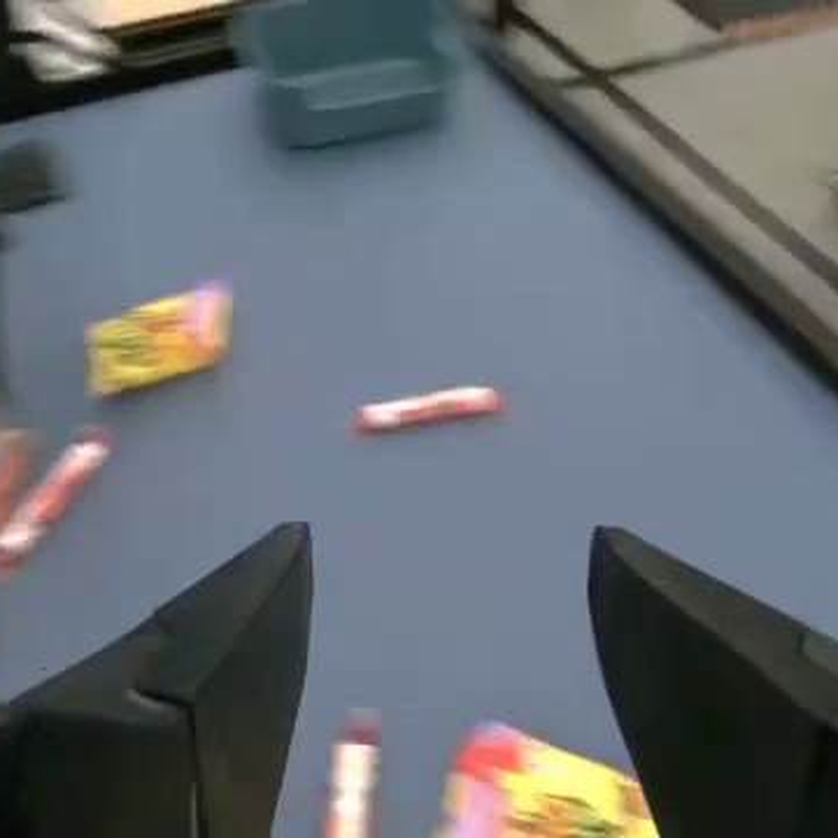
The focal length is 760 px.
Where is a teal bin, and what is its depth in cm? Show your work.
Pixel: (348, 57)
Endpoints: (259, 73), (450, 73)
Size in pixels = 450 - 259 = 191 px
Physical size ≈ 14.4 cm
Distance from the camera = focal length * physical size / size in pixels = 760 * 14.4 / 191 = 57.3 cm
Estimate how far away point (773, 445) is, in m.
0.40
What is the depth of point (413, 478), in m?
0.38
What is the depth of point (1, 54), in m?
0.54
